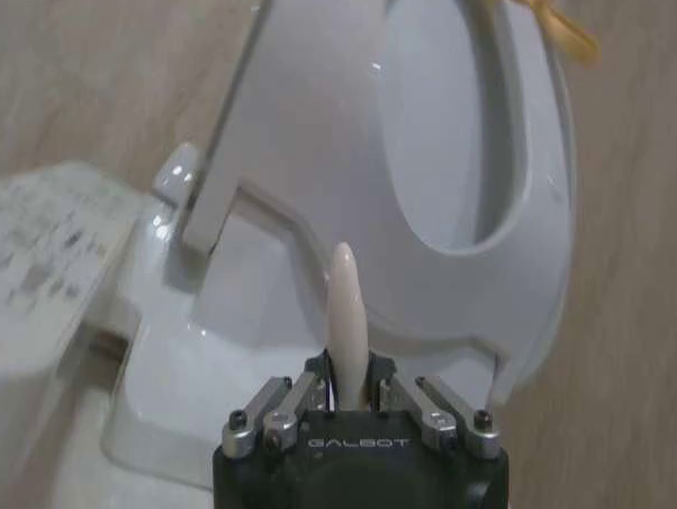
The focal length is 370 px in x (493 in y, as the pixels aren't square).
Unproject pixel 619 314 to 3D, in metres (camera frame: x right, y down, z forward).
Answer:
(0.485, 0.078, 0.631)

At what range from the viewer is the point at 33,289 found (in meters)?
0.14

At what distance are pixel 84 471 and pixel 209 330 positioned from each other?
10.2 centimetres

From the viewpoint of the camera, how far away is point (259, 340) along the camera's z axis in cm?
30.2

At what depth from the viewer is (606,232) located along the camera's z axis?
690mm

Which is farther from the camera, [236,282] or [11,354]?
[236,282]

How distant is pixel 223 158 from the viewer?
0.27 metres

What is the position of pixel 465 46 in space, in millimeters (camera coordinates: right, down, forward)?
(162, -200, 470)

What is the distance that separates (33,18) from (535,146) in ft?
2.12

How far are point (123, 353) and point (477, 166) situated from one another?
1.295ft

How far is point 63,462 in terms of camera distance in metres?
0.21

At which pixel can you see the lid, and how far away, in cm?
[558,150], 44.1 cm

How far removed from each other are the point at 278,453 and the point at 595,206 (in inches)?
31.99

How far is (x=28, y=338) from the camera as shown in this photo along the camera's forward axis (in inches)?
4.47

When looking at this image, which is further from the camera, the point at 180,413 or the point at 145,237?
the point at 145,237

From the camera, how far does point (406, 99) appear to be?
16.00 inches

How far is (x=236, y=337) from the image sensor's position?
0.29 meters

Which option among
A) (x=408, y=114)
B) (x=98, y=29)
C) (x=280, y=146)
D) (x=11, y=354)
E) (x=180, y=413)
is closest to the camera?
(x=11, y=354)

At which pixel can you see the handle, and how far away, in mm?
[344, 306], 173 mm
